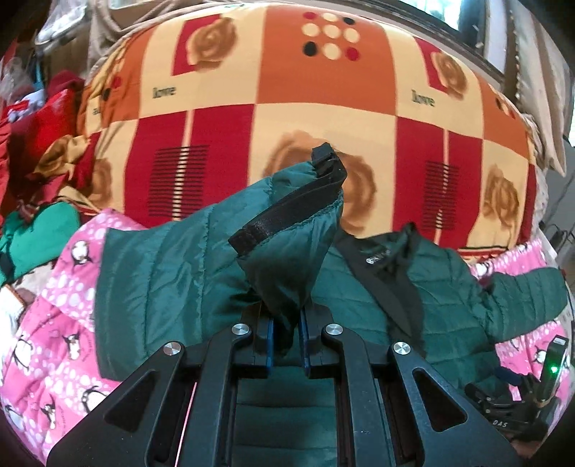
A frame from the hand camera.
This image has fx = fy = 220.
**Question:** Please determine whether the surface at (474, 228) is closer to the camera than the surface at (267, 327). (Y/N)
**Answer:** N

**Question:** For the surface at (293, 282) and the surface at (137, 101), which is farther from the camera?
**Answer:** The surface at (137, 101) is the farther one.

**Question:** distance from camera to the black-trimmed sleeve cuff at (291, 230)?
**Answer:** About 0.086 m from the camera.

